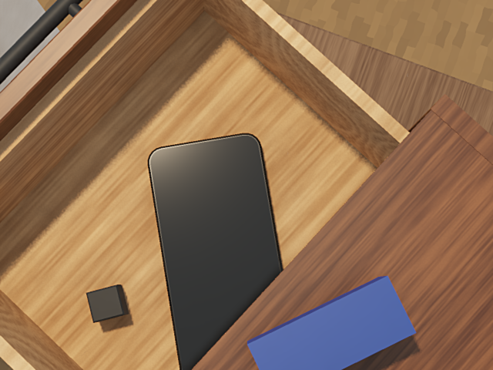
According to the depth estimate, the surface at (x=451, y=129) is 468 mm from the camera.
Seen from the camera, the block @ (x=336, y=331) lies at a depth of 427 mm.
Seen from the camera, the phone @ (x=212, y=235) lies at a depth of 585 mm.
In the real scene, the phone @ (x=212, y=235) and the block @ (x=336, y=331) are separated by 174 mm, point to point.
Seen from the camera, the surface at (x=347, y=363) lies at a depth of 425 mm.
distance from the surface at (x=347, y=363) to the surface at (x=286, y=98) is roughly 229 mm
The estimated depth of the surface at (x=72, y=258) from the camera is 592 mm.
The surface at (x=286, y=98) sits 604 mm from the camera.
